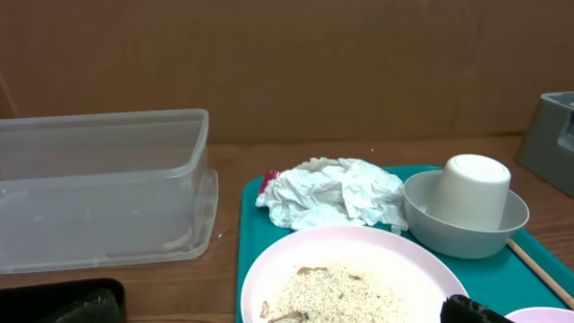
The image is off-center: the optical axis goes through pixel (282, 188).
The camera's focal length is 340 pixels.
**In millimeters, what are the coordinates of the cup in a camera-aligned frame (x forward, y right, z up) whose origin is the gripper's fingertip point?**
(217, 179, 34)

